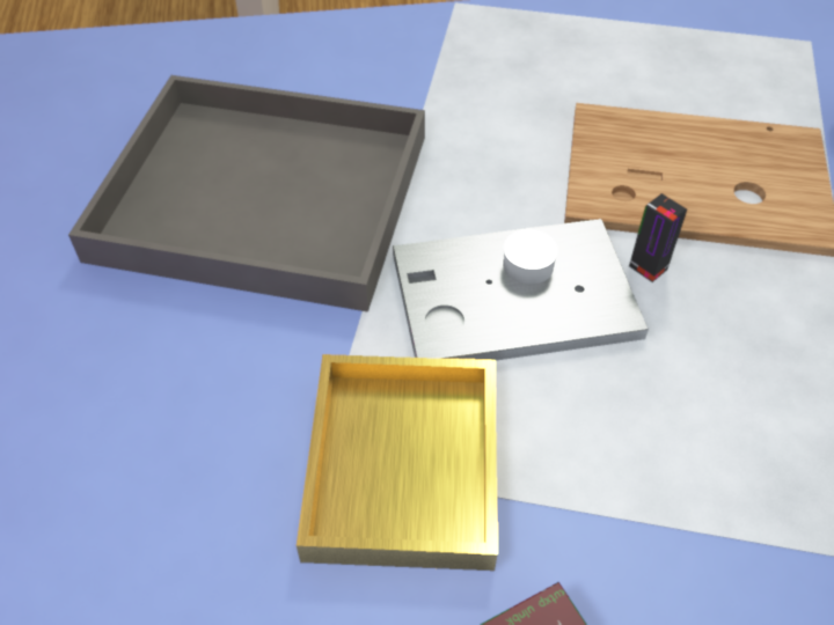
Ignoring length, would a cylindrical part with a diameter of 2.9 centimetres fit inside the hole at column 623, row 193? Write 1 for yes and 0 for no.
0
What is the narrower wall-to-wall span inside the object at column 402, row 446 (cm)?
Around 9.3 centimetres
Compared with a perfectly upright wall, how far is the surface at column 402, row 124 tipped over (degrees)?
Around 0°
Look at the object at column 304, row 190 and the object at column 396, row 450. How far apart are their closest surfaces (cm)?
Around 5.1 centimetres
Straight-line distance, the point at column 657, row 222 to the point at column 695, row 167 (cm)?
Around 12.3 centimetres
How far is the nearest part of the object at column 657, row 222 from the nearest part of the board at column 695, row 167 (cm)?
Around 2.0 centimetres
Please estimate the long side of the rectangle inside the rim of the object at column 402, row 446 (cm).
Around 11.2 centimetres
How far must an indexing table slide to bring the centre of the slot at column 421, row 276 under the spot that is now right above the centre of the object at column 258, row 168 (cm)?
Around 14.6 centimetres
